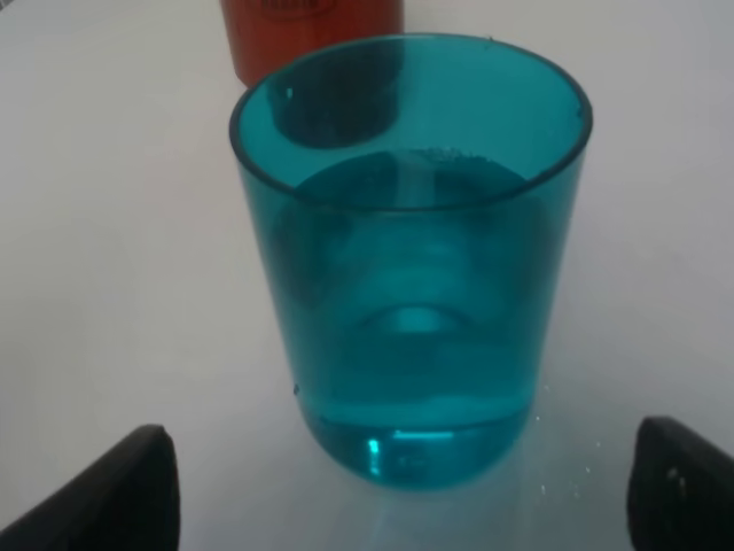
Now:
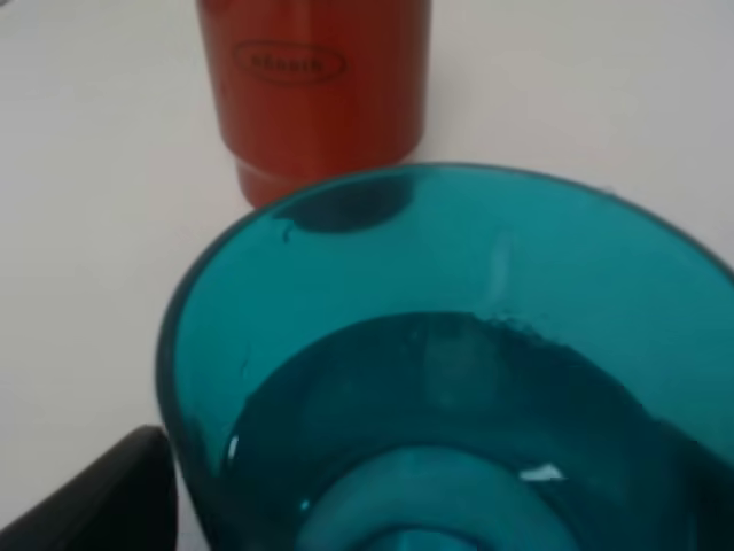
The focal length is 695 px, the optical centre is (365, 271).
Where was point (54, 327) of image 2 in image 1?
[121, 228]
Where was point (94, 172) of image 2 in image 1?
[131, 116]
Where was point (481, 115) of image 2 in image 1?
hidden
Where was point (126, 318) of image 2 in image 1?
[176, 218]
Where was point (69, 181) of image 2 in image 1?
[111, 124]
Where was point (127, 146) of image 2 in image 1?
[155, 94]
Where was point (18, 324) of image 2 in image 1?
[92, 228]
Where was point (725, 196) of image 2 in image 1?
[659, 97]
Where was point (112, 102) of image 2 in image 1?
[137, 61]
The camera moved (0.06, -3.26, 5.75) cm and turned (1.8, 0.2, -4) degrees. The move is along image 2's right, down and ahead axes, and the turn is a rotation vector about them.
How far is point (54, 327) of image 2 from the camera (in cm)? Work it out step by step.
Match in image 1: (121, 228)
Lens distortion: small
With the camera's turn undone = (121, 228) rotated by (-1.8, -0.2, 4) degrees = (122, 233)
Disparity in y = 233 − 327 = -94 px
Pixels from centre = 233 − 271 = -38 px
Depth = (focal length × move down − pixels from centre × move ahead) ÷ disparity = (695 × (-3.26) − (-38) × 5.75) ÷ (-94) = (-2265.7 − (-218.5)) ÷ (-94) = -2047.2 ÷ (-94) = 21.8 cm
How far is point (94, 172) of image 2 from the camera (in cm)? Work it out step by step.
Match in image 1: (131, 116)
Lens distortion: small
With the camera's turn undone = (131, 116) rotated by (-1.8, -0.2, 4) degrees = (140, 123)
Disparity in y = 123 − 172 = -49 px
Pixels from centre = 123 − 271 = -148 px
Depth = (focal length × move down − pixels from centre × move ahead) ÷ disparity = (695 × (-3.26) − (-148) × 5.75) ÷ (-49) = (-2265.7 − (-851)) ÷ (-49) = -1414.7 ÷ (-49) = 28.9 cm
